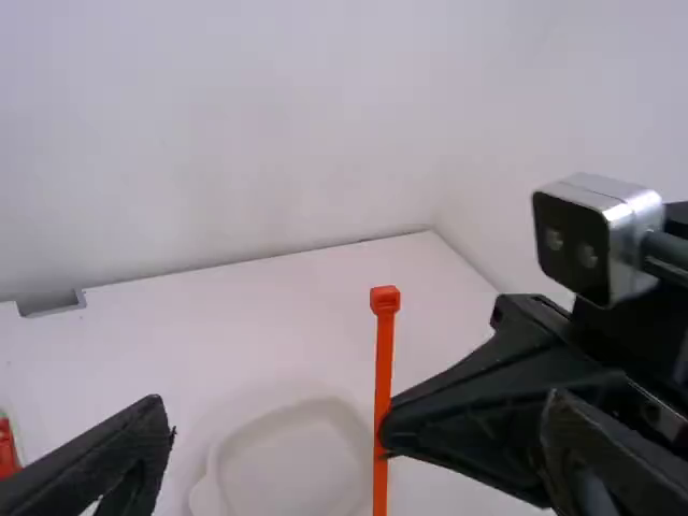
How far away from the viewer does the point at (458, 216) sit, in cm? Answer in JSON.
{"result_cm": 100.0}
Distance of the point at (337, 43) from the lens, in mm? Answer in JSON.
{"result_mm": 544}
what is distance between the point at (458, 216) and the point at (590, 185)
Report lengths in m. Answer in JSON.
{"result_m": 0.860}
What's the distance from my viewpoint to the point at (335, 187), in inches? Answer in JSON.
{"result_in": 29.0}
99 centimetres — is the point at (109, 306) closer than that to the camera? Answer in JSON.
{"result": true}
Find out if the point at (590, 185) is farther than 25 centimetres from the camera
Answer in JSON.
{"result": false}
